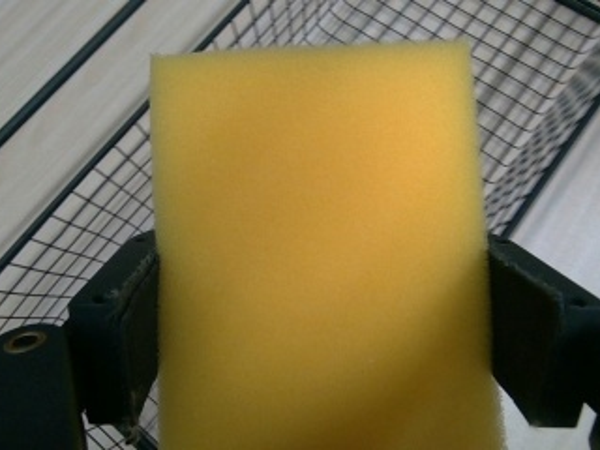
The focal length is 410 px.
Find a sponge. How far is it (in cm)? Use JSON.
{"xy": [317, 244], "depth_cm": 7.9}
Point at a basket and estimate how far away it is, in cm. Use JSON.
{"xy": [539, 104], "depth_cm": 24.0}
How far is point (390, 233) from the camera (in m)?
0.079
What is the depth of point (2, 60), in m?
0.271
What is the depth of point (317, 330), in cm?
7.8
